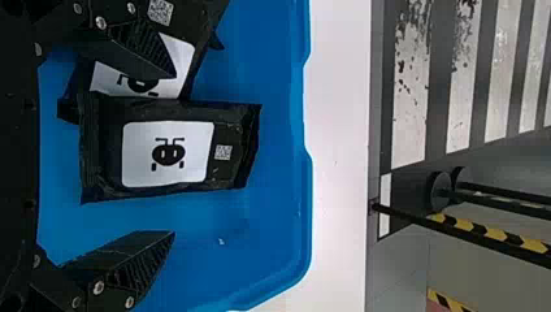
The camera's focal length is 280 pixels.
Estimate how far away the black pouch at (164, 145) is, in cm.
21.0
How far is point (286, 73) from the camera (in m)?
0.24
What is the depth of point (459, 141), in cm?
229.2
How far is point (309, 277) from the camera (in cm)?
37.6
